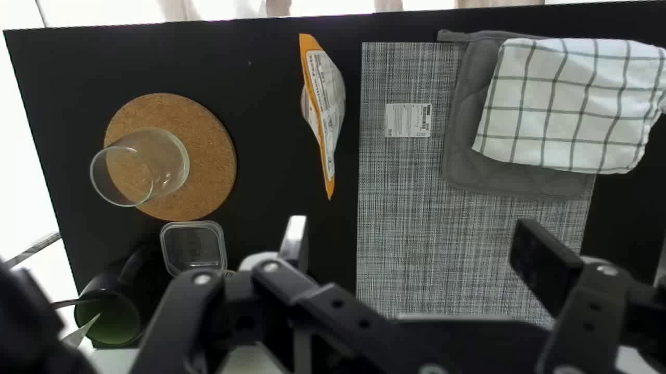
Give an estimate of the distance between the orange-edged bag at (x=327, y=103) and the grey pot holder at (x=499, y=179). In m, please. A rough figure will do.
Somewhere around 0.28 m.

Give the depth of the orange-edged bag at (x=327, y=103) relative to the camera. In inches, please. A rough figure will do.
Depth: 15 in.

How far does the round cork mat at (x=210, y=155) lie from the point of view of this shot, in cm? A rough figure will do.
Around 53 cm.

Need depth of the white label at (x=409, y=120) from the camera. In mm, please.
Roughly 510 mm.

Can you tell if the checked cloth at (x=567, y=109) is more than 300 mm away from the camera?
Yes.

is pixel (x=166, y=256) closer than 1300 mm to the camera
Yes.

